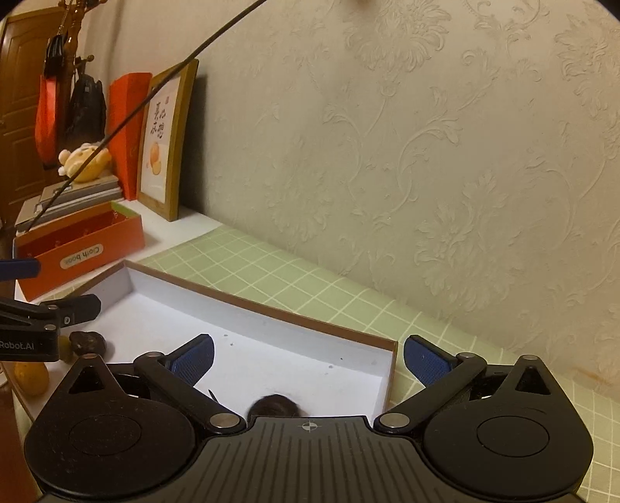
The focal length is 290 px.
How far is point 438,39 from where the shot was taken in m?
0.225

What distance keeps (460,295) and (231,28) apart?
1.949 feet

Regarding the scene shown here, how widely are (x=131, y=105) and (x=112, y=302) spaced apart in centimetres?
59.9

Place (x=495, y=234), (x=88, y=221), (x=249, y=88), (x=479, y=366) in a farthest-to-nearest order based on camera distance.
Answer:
(x=88, y=221)
(x=249, y=88)
(x=495, y=234)
(x=479, y=366)

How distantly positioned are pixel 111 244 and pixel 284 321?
33.6 centimetres

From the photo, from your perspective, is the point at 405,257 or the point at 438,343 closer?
the point at 438,343

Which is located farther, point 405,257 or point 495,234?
point 405,257

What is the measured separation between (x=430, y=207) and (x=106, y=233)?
467 millimetres

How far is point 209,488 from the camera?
3.6 centimetres

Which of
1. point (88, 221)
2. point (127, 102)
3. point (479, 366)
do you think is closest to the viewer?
point (479, 366)

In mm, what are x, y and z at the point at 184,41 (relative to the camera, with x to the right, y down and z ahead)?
(-302, -546, 490)

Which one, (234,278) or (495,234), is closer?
(495,234)

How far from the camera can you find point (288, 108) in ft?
1.279

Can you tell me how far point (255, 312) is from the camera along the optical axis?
26.7 cm

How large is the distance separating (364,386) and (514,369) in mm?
186

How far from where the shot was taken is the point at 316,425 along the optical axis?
5.7 cm

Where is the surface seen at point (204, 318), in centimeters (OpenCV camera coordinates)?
(-11.4, 5.5, 29.6)

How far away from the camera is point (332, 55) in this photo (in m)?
0.313

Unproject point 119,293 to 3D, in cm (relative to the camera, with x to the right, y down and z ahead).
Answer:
(-24.4, 3.4, 31.2)

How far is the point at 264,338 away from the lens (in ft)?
0.905

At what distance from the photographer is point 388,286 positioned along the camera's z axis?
0.390m

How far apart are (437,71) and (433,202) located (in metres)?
0.157

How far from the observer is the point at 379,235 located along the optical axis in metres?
0.373
